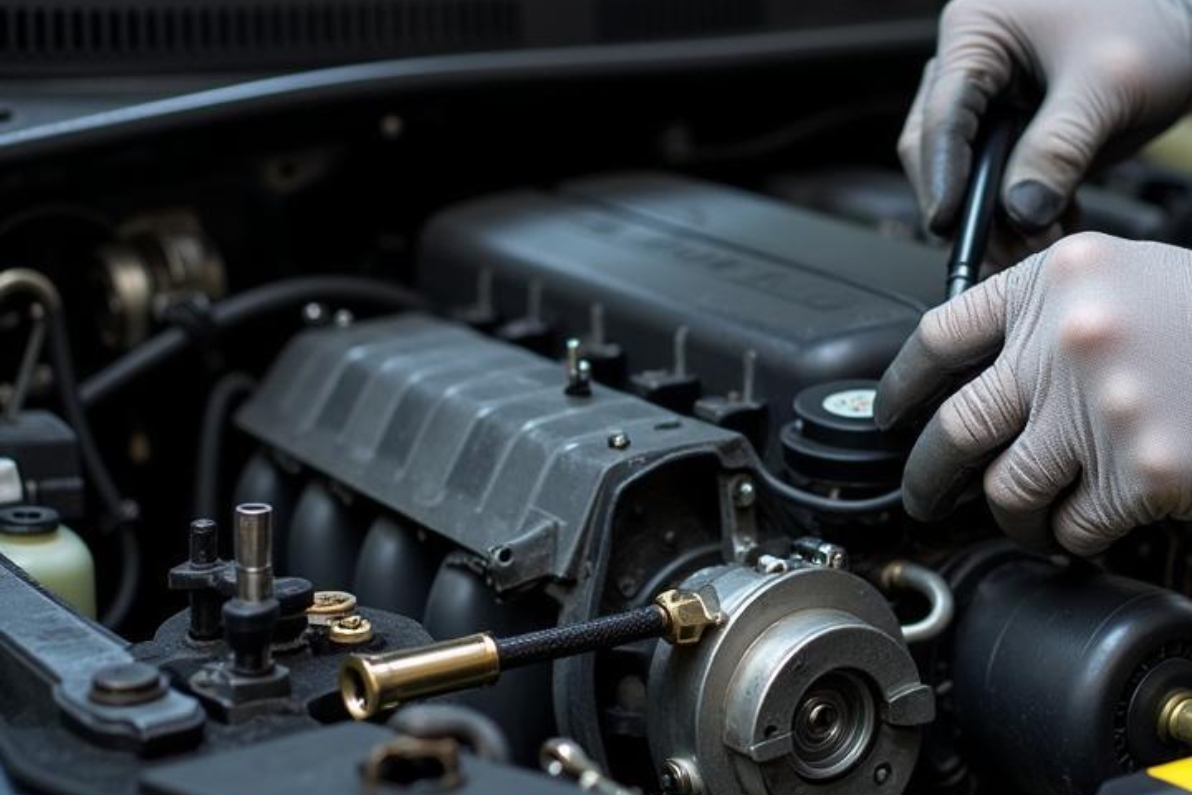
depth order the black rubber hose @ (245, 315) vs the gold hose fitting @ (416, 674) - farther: The black rubber hose
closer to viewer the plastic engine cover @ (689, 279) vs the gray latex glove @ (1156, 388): The gray latex glove
